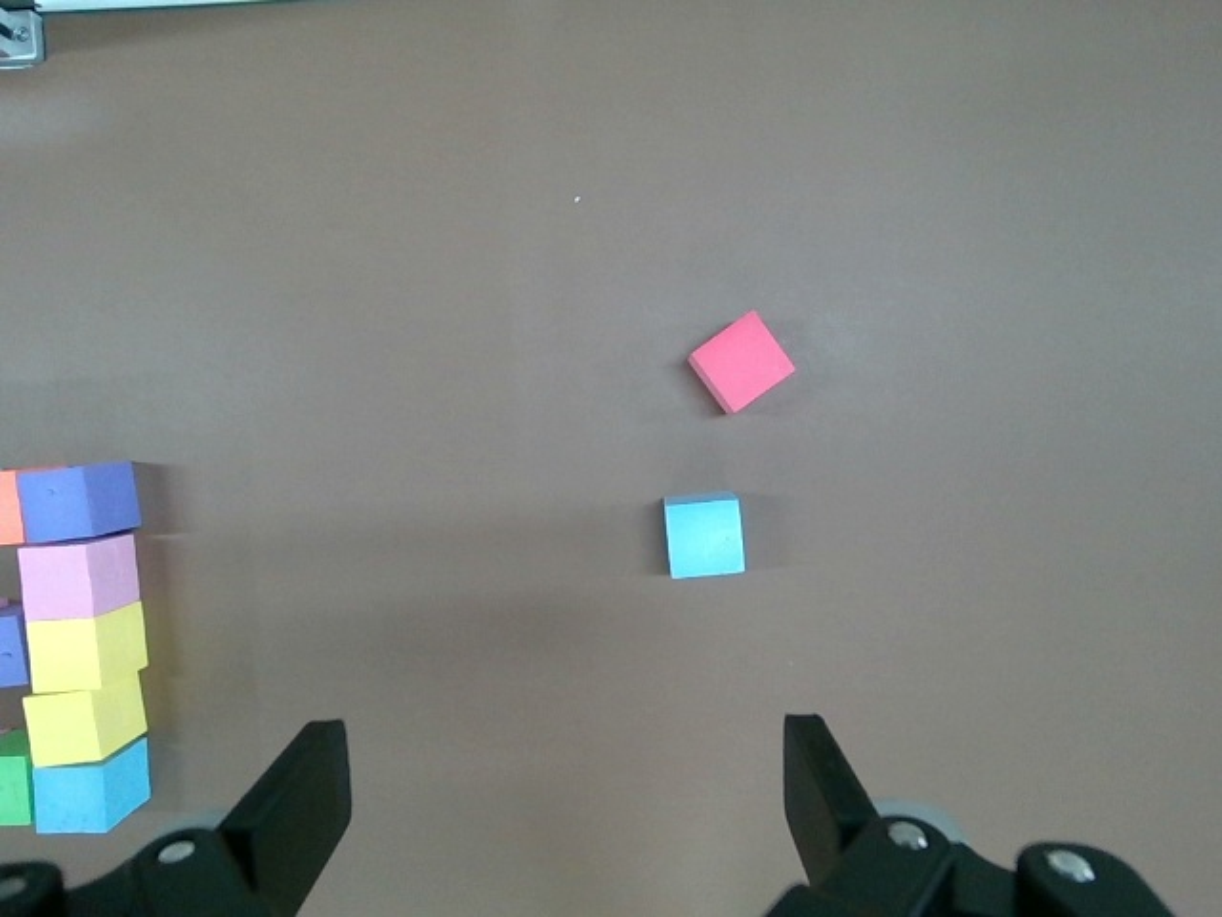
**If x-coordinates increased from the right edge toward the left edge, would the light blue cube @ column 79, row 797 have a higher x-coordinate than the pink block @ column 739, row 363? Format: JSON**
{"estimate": "yes"}

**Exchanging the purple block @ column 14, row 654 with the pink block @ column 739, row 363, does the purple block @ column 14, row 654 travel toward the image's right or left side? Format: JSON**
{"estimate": "right"}

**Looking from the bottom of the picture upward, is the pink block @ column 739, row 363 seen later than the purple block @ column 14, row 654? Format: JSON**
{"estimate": "yes"}

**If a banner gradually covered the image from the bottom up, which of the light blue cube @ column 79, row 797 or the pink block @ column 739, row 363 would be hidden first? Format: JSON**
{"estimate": "the light blue cube"}

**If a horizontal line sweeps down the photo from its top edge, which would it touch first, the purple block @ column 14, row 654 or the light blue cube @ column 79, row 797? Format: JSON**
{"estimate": "the purple block"}

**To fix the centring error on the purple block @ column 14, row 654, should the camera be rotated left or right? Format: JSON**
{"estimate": "left"}

